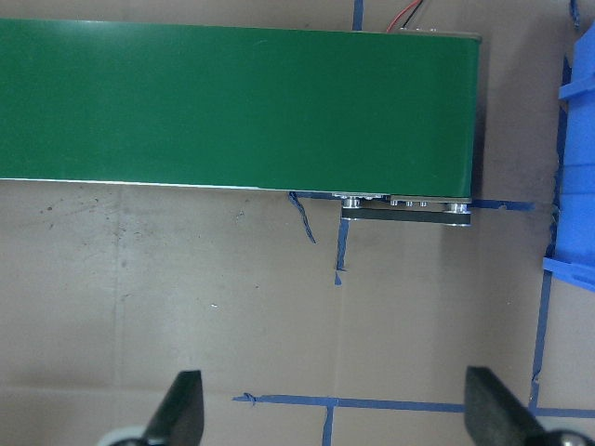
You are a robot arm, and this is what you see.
Along the approach vector, what's the offset from the TCP to the blue bin at (571, 265)?
[1] 9.1 centimetres [2] 28.1 centimetres [3] 16.0 centimetres
2

What's the sideways correction so the jaws line up with the blue bin at (571, 265)?
[1] left by 26.5 centimetres [2] right by 26.5 centimetres
2

